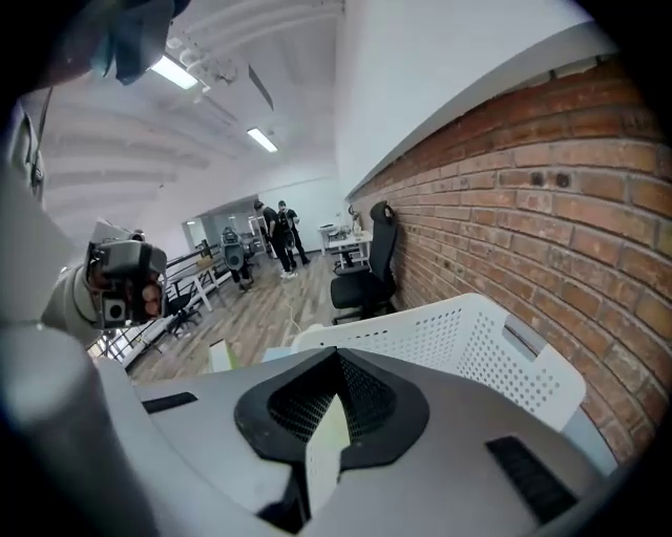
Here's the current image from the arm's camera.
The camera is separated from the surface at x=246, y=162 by 3.557 m.
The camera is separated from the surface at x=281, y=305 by 2.271 m.
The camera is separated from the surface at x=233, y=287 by 3.319 m.
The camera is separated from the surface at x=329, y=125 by 2.858 m.
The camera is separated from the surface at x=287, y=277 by 3.331 m.
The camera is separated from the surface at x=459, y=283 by 0.598 m.
